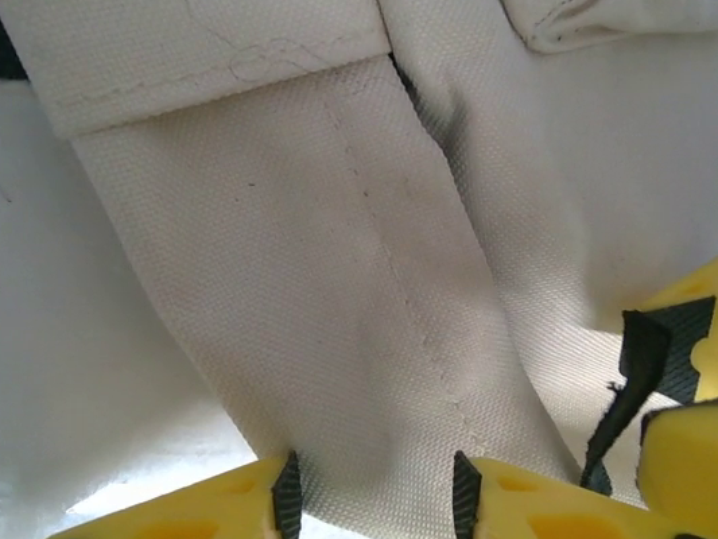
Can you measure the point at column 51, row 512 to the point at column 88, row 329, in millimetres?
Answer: roughly 34 mm
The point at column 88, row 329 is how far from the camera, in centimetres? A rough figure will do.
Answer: roughly 9 cm
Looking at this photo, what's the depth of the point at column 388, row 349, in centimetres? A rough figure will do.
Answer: roughly 9 cm
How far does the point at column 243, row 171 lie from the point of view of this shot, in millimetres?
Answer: roughly 86 mm
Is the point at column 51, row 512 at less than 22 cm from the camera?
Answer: yes
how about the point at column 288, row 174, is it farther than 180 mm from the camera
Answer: no
